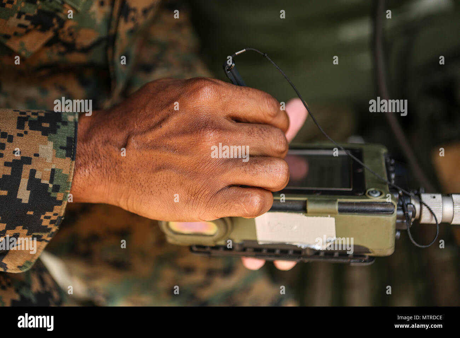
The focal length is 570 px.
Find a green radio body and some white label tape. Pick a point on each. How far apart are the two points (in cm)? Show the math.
Green radio body: at (313, 211), depth: about 38.1 cm
White label tape: at (294, 229), depth: about 39.2 cm
Difference in the image plane: about 1.7 cm
Depth difference = 39.2 - 38.1 = 1.1 cm
Distance = sqrt(difference in the image plane^2 + depth difference^2) = sqrt(1.7^2 + 1.1^2) = 2.0 cm
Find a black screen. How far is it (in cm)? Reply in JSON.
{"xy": [319, 169], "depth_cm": 41.2}
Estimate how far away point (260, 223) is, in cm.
39.4
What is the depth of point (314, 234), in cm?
39.1
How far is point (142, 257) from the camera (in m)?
0.529
